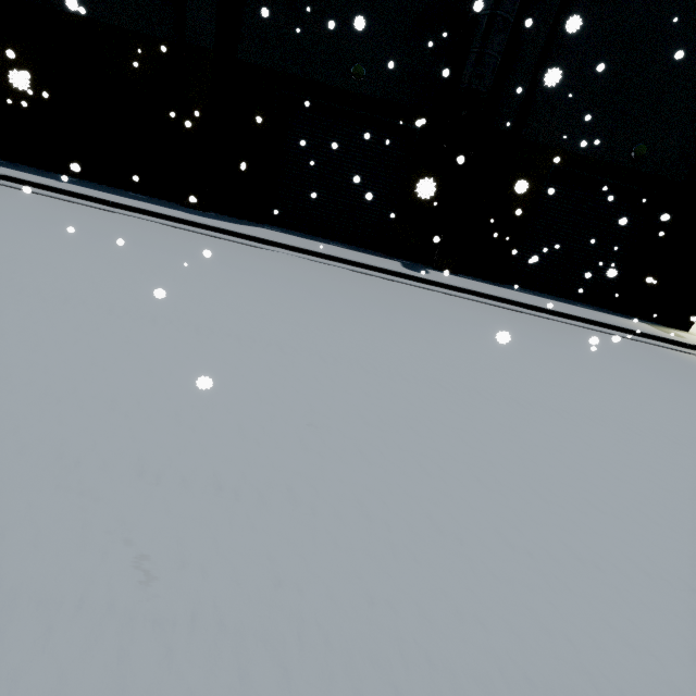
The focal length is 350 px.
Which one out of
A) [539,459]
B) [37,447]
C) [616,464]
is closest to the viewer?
[37,447]

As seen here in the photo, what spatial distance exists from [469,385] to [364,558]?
3.72m

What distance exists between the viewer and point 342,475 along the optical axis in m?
3.29

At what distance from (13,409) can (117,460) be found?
1168 mm

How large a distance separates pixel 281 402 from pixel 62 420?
203 centimetres

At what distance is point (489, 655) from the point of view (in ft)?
7.32

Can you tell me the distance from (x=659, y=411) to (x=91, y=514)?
8.78 metres

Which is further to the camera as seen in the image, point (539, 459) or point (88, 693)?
point (539, 459)

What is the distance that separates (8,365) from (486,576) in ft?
16.2

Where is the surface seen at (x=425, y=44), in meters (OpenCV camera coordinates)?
(2.50, -9.79, 11.21)

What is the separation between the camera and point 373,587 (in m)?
2.44

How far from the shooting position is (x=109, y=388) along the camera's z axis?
3.63 meters

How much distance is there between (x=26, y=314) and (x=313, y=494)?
449 centimetres

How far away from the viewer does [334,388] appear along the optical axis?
4.65 m

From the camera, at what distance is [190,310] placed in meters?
5.77

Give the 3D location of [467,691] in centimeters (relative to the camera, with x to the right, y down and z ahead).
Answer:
(70, 201, 204)

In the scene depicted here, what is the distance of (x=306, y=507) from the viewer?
9.52ft

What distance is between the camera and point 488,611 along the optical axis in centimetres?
249

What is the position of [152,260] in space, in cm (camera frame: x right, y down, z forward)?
(-427, -191, 761)

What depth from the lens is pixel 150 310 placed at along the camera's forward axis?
5.45 meters

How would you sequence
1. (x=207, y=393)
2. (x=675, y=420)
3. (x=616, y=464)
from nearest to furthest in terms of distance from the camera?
(x=207, y=393), (x=616, y=464), (x=675, y=420)

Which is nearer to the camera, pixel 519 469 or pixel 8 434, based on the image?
pixel 8 434
